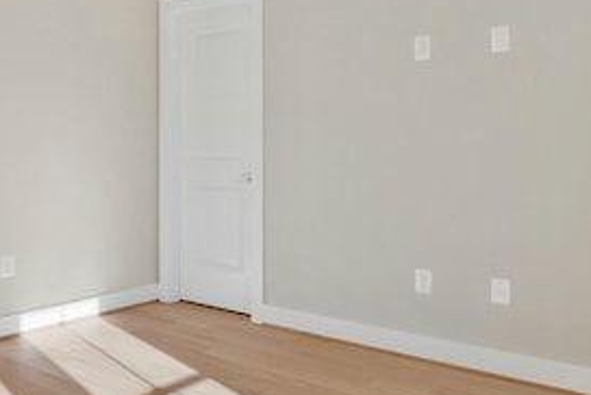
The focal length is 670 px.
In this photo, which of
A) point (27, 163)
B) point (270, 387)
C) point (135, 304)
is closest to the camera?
point (270, 387)

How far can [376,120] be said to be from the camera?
3.81m

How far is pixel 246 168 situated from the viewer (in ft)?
14.7

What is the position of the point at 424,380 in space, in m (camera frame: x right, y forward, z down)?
(0.61, 3.40, 0.88)

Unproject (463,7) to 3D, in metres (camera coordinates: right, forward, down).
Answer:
(0.84, 3.48, -0.97)

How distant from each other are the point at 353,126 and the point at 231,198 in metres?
1.10

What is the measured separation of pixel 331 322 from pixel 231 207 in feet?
3.47

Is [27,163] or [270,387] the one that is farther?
[27,163]

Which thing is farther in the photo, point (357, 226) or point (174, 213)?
point (174, 213)

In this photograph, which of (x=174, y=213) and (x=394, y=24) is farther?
(x=174, y=213)

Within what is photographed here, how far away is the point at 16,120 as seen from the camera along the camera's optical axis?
12.6 feet

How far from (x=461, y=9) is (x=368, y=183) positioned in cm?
105

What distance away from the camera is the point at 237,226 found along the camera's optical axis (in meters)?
4.54

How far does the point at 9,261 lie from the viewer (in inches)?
152

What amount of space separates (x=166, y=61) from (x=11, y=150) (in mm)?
1361

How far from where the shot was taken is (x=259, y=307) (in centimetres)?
435

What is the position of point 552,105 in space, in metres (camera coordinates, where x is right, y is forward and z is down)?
(1.19, 3.27, -0.44)

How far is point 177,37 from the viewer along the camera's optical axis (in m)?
4.70

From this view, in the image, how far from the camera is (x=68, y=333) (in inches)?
157

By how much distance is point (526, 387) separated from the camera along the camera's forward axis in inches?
132

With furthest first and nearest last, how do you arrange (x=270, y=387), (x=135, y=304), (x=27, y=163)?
(x=135, y=304) → (x=27, y=163) → (x=270, y=387)

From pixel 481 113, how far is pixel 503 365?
1246 mm

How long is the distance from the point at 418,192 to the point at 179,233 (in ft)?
6.30
